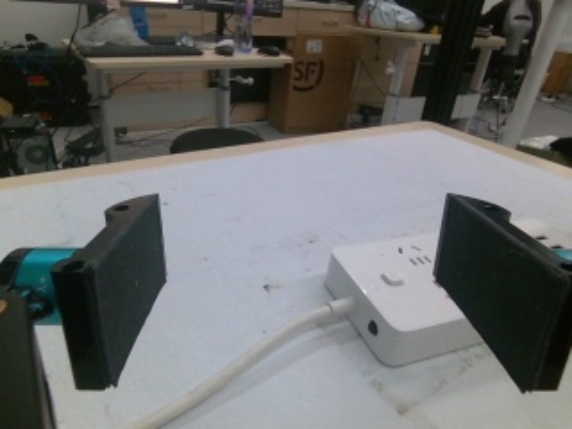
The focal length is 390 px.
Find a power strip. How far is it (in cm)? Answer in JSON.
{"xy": [415, 295], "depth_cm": 24.4}
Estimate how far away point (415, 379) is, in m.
0.23
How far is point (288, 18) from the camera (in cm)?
262.6
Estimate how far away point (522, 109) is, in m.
2.09
